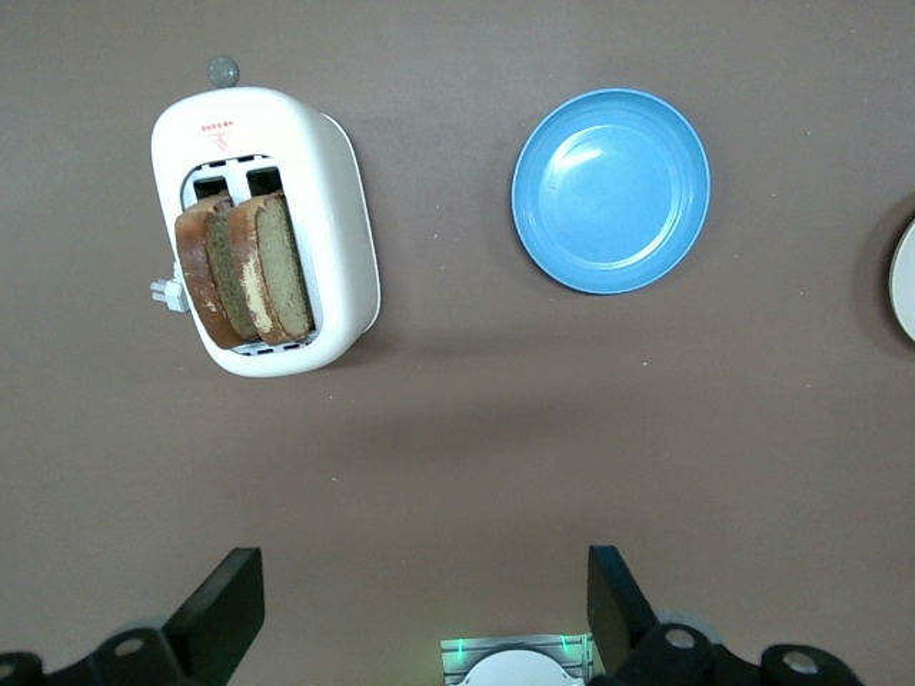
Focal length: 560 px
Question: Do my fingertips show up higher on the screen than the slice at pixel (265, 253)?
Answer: No.

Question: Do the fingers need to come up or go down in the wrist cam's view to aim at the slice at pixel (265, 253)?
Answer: The answer is up.

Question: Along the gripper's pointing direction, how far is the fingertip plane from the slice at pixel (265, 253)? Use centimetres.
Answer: Approx. 22.0 cm.

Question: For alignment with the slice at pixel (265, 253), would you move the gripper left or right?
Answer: Left, judging by the image.

